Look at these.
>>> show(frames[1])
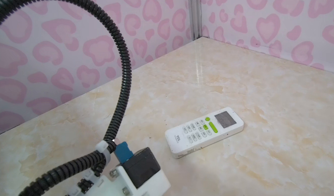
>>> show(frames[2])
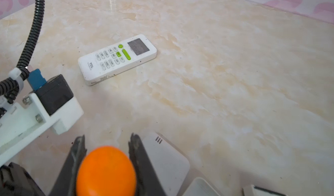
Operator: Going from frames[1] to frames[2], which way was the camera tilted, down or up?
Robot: down
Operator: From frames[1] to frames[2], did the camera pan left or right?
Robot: right
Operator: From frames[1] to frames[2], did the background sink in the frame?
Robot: no
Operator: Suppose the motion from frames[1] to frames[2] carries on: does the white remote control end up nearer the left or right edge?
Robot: left
